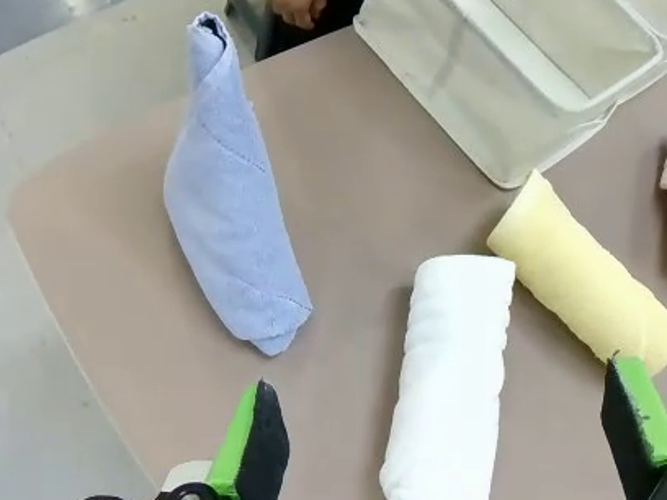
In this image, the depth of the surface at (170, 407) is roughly 46 centimetres.
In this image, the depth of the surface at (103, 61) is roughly 162 centimetres.
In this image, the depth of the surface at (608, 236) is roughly 61 centimetres.
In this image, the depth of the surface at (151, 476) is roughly 44 centimetres.
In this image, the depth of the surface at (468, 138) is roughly 59 centimetres.
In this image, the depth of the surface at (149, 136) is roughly 56 centimetres.
